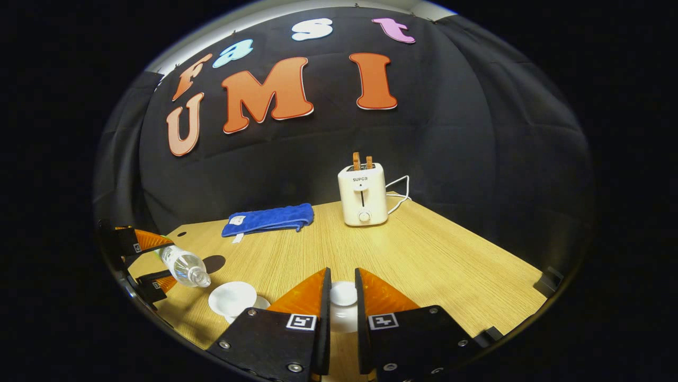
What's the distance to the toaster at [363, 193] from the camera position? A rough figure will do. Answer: Roughly 44 cm from the viewpoint.
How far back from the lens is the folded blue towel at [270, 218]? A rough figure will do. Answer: Looks like 56 cm.
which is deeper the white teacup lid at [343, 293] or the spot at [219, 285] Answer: The spot at [219, 285] is further.
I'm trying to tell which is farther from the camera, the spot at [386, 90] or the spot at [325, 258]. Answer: It's the spot at [386, 90].
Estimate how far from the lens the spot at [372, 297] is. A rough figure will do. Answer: Looks like 10 cm.
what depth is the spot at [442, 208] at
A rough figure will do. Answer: It's about 66 cm away.
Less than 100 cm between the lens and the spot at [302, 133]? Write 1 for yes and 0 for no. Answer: 1
